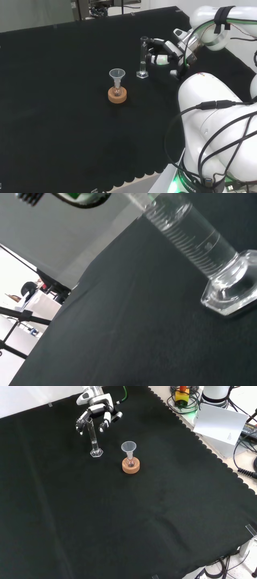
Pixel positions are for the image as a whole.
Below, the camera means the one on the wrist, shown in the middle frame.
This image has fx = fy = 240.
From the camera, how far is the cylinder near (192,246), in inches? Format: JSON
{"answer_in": 6.7}
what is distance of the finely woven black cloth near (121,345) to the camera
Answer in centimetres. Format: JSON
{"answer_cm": 28.6}
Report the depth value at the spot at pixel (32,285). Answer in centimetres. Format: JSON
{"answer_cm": 386.6}
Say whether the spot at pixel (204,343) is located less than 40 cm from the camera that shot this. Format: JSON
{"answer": true}
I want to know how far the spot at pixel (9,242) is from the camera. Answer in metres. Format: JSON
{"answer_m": 2.060}
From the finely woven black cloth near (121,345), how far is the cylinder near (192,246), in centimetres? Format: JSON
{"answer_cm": 15.8}
